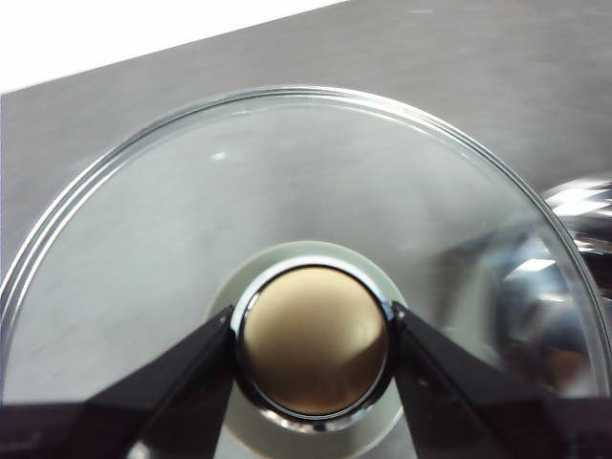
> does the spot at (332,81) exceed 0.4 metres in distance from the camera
Yes.
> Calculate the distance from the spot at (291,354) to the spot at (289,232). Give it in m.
My estimate is 0.371 metres.
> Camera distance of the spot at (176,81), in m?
Approximately 0.584 metres.
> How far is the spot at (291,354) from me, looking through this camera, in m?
Close to 0.109 metres.
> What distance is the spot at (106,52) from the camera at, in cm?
It's about 58.1 centimetres away.
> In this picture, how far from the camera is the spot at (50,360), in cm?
It's roughly 44.4 centimetres from the lens.
